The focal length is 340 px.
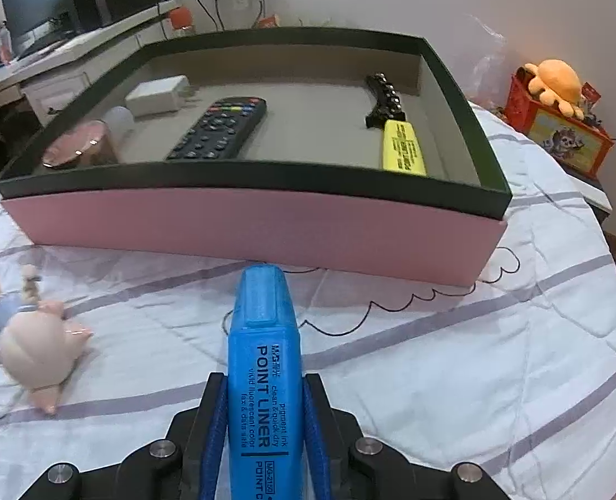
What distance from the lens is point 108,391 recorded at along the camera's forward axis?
0.123 m

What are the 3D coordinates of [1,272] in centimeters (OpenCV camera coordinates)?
(-21.0, 0.7, 16.6)

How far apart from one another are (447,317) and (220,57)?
12.06 inches

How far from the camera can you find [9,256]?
0.576 feet

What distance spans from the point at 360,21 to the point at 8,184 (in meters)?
1.087

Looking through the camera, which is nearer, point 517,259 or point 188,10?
point 517,259

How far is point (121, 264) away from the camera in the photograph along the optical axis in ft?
0.558

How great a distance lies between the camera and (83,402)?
0.389ft

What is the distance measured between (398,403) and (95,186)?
0.168m

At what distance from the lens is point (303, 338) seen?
141 millimetres

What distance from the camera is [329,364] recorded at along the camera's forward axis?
133 millimetres

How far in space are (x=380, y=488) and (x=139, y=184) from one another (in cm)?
14.5

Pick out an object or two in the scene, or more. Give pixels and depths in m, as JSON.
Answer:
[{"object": "blue marker", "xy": [265, 418], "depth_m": 0.099}]

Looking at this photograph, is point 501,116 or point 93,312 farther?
point 501,116

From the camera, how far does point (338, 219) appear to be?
14.0 cm

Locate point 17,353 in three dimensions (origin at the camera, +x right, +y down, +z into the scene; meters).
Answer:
(-0.124, 0.040, 0.102)

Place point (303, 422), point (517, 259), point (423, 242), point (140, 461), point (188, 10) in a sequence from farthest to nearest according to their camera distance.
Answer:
point (188, 10)
point (517, 259)
point (423, 242)
point (303, 422)
point (140, 461)

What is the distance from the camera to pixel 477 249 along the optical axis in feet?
0.452
